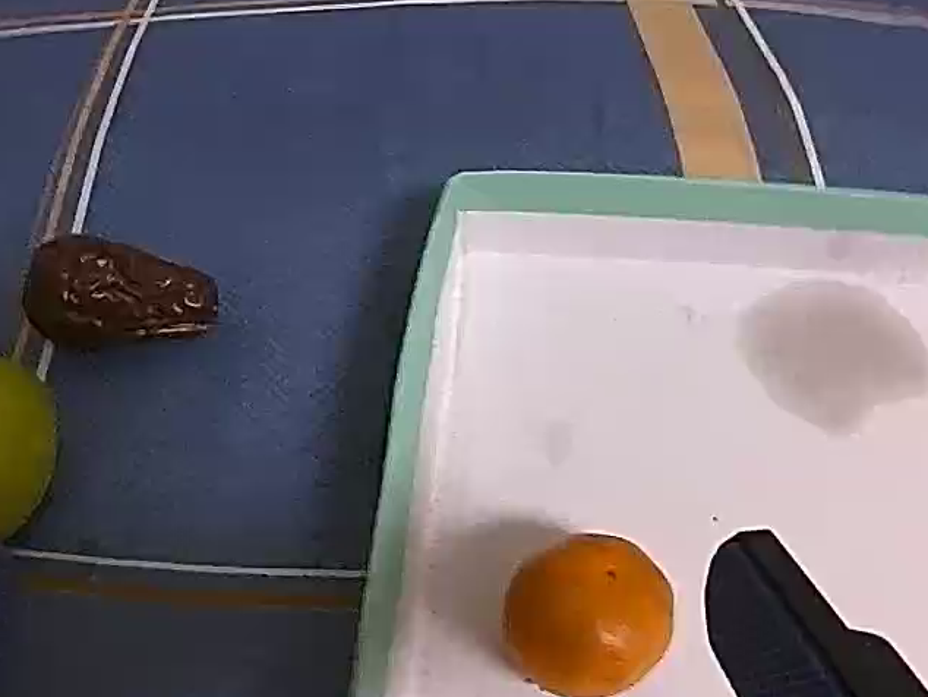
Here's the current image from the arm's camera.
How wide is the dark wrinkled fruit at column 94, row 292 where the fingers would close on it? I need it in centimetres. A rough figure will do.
3 cm
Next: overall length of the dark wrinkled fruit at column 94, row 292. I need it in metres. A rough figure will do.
0.06 m
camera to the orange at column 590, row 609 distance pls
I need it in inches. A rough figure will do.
6 in
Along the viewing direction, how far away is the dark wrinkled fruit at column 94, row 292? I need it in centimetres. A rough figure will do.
24 cm
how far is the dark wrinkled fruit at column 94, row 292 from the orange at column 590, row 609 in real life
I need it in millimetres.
152 mm
